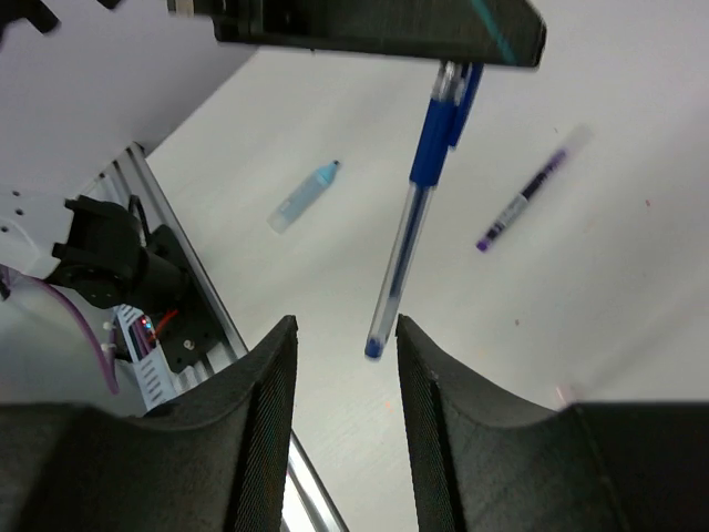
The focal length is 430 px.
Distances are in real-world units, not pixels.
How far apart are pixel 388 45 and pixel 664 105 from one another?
34.4cm

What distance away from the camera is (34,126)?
596 mm

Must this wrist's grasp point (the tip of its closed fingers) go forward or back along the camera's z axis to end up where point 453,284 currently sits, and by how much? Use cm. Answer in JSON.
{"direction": "forward", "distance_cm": 22.6}

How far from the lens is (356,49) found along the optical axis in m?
0.134

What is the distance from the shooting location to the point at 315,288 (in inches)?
17.03

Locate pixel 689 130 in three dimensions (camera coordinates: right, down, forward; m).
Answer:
(0.270, -0.109, 0.343)

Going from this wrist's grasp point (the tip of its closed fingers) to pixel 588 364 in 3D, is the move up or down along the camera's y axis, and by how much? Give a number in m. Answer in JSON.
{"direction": "down", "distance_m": 0.049}

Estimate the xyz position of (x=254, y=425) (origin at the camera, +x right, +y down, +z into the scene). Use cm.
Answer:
(-1.8, 2.9, 7.9)

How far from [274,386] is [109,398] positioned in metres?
0.488

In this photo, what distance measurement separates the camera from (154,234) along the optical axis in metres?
0.553

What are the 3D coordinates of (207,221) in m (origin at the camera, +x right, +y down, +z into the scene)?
(-0.180, -0.057, 0.537)

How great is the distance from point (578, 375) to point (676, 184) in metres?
0.168

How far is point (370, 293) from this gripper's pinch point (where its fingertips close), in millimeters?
257

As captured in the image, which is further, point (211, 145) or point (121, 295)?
point (211, 145)

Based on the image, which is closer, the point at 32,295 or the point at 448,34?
the point at 448,34

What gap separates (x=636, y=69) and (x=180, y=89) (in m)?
0.603

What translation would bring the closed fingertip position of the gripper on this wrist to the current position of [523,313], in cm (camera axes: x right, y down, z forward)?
(13.8, 1.6, 19.3)

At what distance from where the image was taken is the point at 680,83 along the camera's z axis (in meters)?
0.360

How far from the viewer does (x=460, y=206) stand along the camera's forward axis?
40.1cm

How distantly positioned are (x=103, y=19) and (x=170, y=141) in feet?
0.549

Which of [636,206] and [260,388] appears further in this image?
[636,206]

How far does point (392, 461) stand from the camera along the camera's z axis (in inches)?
13.39

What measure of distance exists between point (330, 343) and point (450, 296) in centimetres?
11.8

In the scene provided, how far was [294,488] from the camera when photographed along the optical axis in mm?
363

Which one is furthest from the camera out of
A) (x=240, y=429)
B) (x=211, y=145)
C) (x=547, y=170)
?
(x=211, y=145)

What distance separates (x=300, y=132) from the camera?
0.529 m

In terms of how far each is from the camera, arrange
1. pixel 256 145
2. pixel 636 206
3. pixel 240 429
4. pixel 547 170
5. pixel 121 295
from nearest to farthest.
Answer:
pixel 240 429 → pixel 636 206 → pixel 547 170 → pixel 121 295 → pixel 256 145
